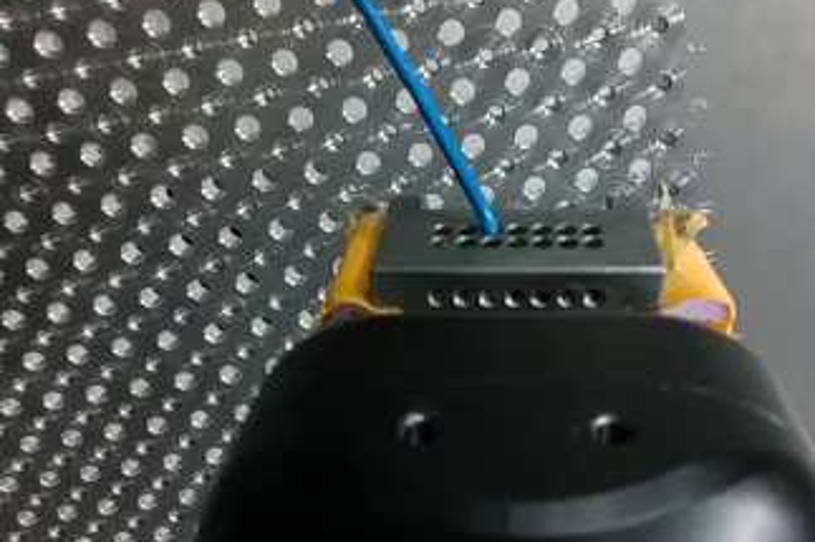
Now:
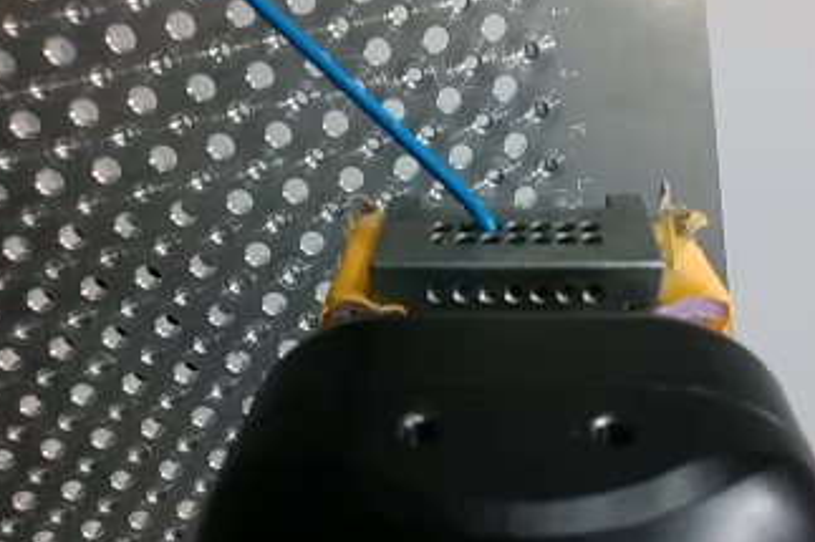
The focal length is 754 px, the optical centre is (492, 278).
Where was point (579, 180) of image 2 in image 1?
[695, 154]
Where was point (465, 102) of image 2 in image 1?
[589, 73]
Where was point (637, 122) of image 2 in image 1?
[759, 98]
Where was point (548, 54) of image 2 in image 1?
[676, 28]
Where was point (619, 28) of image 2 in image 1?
[750, 4]
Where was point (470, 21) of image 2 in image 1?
out of view
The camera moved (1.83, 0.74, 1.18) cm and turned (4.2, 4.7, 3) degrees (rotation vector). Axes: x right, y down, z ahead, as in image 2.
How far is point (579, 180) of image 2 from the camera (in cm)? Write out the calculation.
In image 1: (695, 154)
Lens distortion: small
Without the rotation = (695, 154) rotated by (-4.2, -4.7, -3) degrees = (623, 203)
Parallax in x = 623 - 579 = 44 px
Pixels from centre = 623 - 492 = 131 px
Depth = (focal length · move right - pixels from centre · move ahead) / parallax = (754 · 1.83 - 131 · 1.18) / 44 = (1379.82 - 154.58) / 44 = 1225.24 / 44 = 27.8 cm
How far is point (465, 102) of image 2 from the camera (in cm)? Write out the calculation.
In image 1: (589, 73)
Lens distortion: small
Without the rotation = (589, 73) rotated by (-4.2, -4.7, -3) degrees = (516, 129)
Parallax in x = 516 - 465 = 51 px
Pixels from centre = 516 - 492 = 24 px
Depth = (focal length · move right - pixels from centre · move ahead) / parallax = (754 · 1.83 - 24 · 1.18) / 51 = (1379.82 - 28.32) / 51 = 1351.5 / 51 = 26.5 cm
